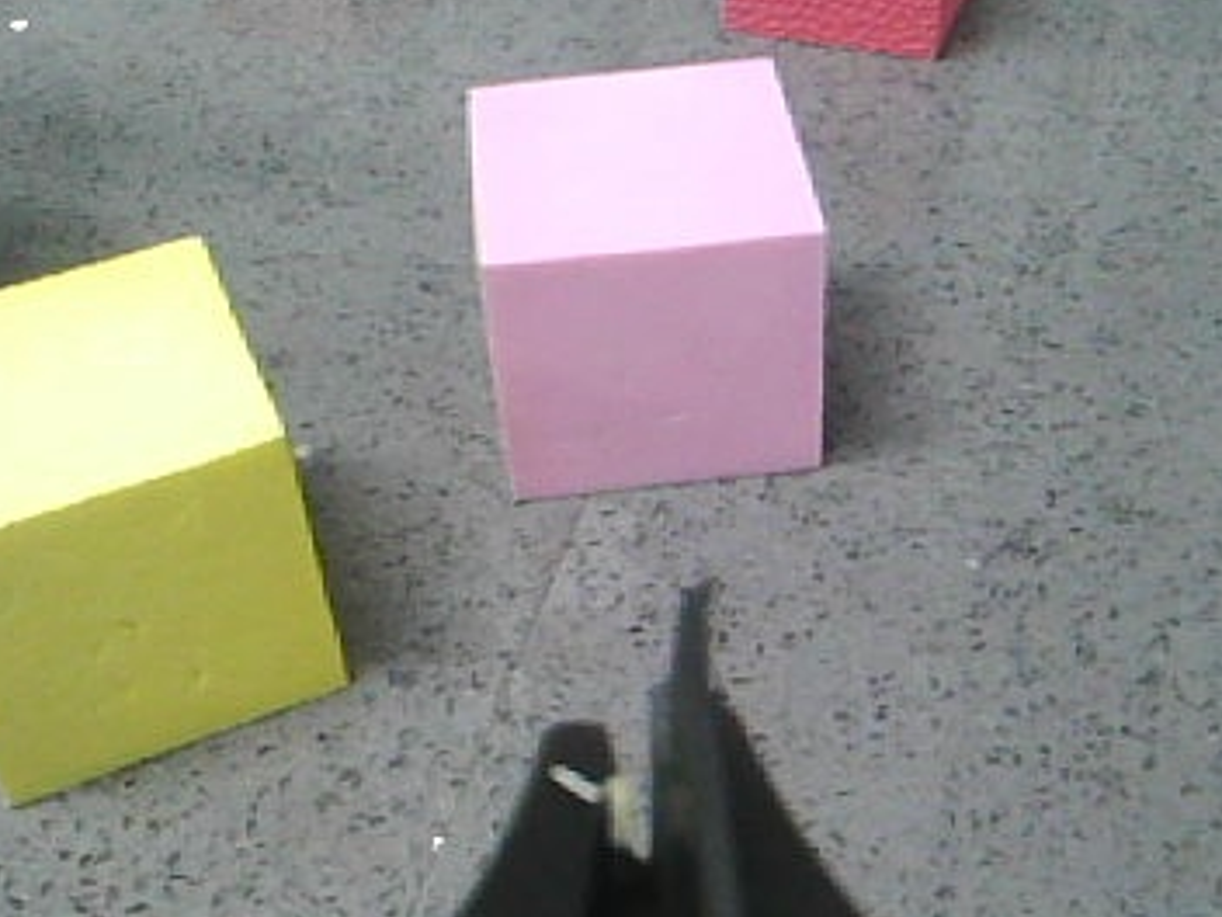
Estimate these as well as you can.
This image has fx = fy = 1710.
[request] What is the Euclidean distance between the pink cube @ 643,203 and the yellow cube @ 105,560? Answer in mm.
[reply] Roughly 113 mm
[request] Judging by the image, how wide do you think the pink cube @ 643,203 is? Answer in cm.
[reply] Roughly 6.1 cm
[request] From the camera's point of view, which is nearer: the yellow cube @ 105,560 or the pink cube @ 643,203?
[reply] The yellow cube
